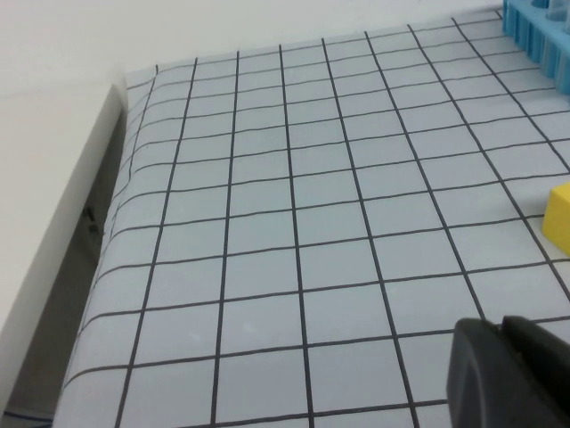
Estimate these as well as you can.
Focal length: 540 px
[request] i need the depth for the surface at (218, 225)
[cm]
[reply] Approximately 37.1 centimeters.
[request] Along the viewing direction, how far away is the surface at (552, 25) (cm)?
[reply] Approximately 43.9 centimeters.
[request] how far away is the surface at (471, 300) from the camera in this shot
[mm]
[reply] Approximately 295 millimeters.
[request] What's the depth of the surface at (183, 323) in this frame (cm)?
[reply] Approximately 30.6 centimeters.
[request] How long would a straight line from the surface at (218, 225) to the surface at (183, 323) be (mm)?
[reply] Approximately 86 millimeters.
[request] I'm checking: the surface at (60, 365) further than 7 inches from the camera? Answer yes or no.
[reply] Yes.
